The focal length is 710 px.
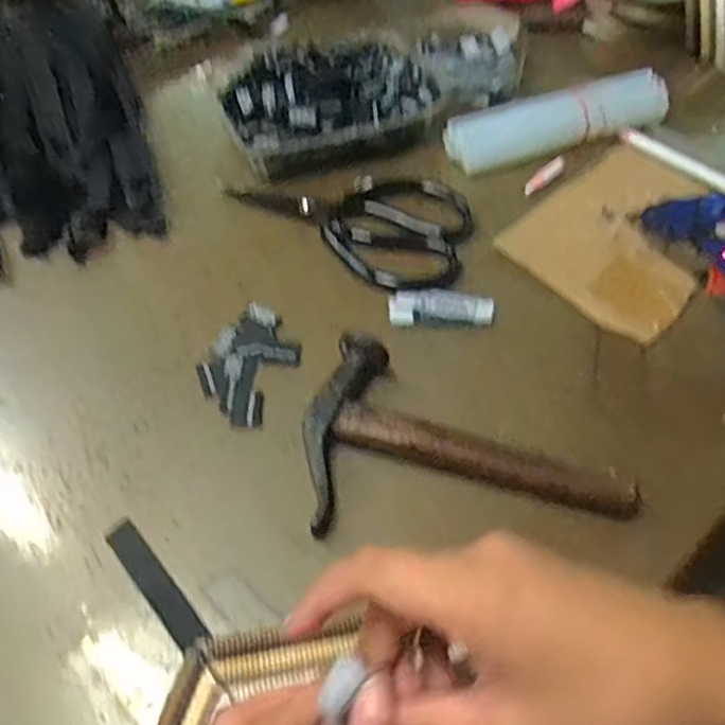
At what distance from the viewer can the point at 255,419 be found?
0.427 meters

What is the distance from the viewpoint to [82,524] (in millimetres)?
386

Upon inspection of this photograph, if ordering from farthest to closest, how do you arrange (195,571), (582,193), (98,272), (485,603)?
(582,193), (98,272), (195,571), (485,603)

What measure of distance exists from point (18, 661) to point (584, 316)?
1.257 feet

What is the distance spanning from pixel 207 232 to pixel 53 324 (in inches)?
4.89

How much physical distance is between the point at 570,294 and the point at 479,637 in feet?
1.031

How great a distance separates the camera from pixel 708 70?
65.9cm

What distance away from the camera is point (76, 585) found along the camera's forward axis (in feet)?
1.199

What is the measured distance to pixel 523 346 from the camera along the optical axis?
0.465 m

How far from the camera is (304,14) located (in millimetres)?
696

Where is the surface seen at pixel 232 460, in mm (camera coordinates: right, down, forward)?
(-75, 57, 414)

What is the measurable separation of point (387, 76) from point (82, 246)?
272 mm

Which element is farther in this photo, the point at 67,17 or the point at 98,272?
the point at 67,17

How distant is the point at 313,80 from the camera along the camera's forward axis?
563mm

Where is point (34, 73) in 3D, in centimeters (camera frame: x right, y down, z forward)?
(-25.4, -22.3, 55.2)

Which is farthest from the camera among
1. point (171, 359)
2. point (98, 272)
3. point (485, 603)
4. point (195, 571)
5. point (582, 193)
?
point (582, 193)

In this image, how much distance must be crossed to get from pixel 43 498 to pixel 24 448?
36 millimetres

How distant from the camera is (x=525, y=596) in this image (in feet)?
0.741

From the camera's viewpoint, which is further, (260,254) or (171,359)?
(260,254)

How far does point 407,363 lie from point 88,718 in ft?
0.853

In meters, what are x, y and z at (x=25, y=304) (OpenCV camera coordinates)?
(-0.224, -0.038, 0.475)

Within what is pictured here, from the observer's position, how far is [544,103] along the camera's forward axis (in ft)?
2.007

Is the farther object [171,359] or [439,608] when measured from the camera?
[171,359]
